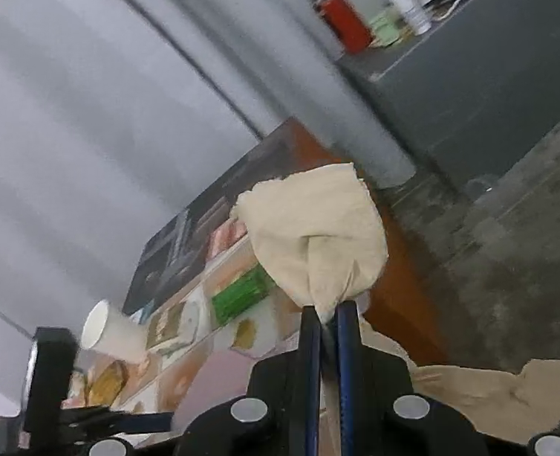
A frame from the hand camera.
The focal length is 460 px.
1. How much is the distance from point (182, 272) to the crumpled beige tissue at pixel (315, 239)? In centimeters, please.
77.3 cm
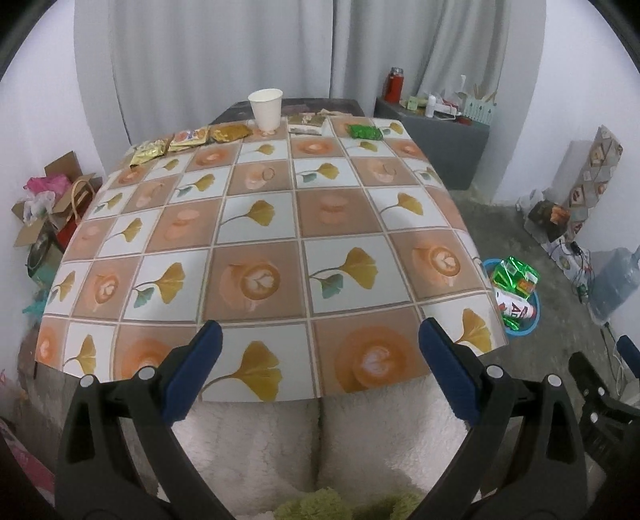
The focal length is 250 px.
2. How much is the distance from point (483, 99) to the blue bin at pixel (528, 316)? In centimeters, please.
108.5 cm
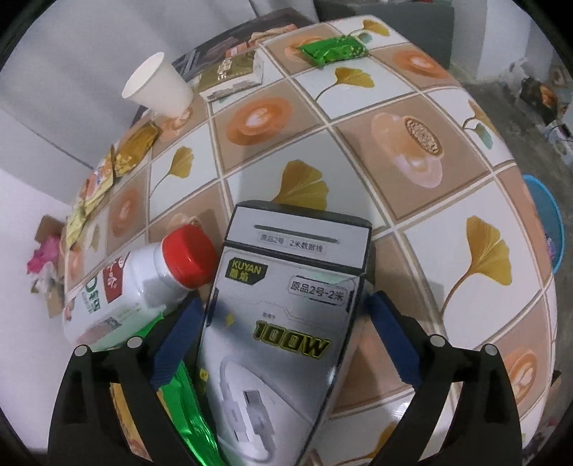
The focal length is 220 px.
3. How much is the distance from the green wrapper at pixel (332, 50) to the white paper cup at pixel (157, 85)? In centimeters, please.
19.9 cm
